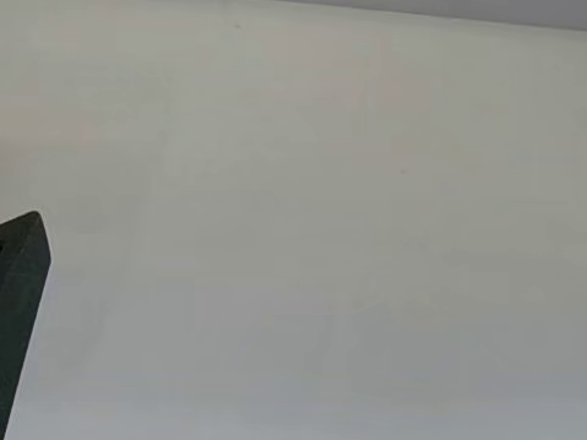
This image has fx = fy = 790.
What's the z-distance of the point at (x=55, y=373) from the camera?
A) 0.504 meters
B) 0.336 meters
B)
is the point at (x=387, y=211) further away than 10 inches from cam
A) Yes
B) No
A)
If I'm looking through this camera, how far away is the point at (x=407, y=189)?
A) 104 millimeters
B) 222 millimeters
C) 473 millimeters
C)
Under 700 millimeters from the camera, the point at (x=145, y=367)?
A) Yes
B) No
A)
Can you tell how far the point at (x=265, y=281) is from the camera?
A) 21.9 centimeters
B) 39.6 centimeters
B)
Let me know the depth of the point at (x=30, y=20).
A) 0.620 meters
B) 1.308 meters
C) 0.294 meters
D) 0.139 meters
A)
